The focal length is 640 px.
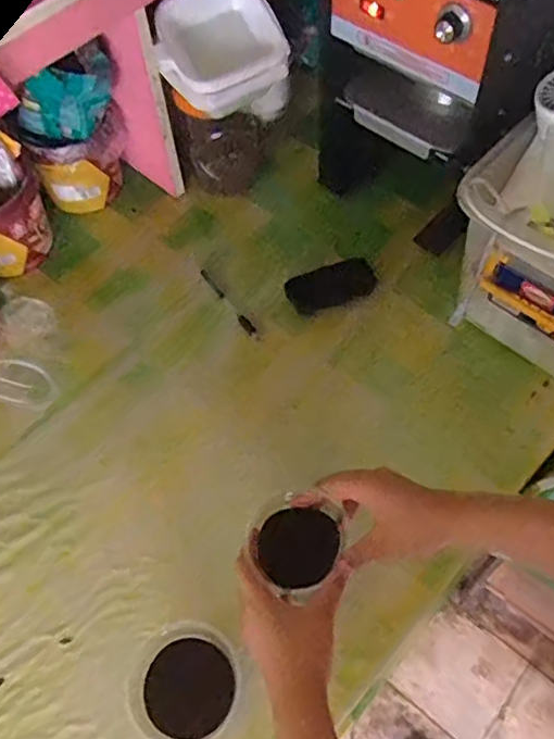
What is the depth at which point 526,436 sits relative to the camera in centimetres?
71.5

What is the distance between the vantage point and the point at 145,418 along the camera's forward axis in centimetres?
76.0

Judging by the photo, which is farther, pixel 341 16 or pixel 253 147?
pixel 253 147

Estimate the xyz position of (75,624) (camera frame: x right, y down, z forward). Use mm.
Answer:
(-198, 249, 640)

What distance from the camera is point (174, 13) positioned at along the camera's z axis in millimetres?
744

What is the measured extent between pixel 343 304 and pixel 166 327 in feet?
0.742

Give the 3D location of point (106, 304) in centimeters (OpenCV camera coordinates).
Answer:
(-22.5, -8.6, 85.0)

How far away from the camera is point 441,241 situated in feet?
2.622

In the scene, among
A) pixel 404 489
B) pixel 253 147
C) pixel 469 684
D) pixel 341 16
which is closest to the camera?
pixel 404 489

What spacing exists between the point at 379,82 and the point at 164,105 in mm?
266

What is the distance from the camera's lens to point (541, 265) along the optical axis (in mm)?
563

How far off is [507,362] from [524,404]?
0.054 m

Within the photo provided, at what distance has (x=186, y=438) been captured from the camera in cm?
74.8

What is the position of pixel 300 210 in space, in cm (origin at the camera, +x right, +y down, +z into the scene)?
(3.3, -22.2, 89.1)

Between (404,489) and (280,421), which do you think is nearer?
(404,489)

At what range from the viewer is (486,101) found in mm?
667

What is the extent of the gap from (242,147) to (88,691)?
2.188 feet

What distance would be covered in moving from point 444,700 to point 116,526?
34.73 inches

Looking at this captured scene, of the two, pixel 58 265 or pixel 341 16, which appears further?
pixel 58 265

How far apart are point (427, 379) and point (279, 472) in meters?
0.203

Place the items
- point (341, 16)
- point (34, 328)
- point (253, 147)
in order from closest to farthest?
point (341, 16), point (34, 328), point (253, 147)

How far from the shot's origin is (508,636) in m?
1.287

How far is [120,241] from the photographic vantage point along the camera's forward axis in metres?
0.896
